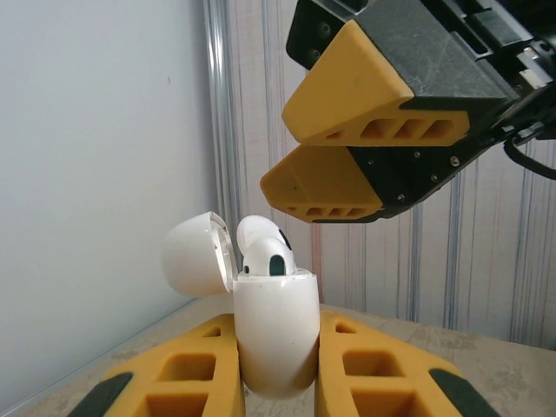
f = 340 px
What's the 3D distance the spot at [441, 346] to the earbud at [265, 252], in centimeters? Around 63.7 cm
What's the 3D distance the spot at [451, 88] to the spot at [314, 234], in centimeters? Around 73.3 cm
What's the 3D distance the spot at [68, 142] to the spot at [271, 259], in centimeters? Around 66.8 cm
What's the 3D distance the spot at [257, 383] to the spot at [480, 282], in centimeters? Around 72.8 cm
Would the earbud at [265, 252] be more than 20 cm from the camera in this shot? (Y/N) N
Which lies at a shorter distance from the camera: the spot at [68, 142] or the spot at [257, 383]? The spot at [257, 383]
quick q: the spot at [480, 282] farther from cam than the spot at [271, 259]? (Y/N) Y
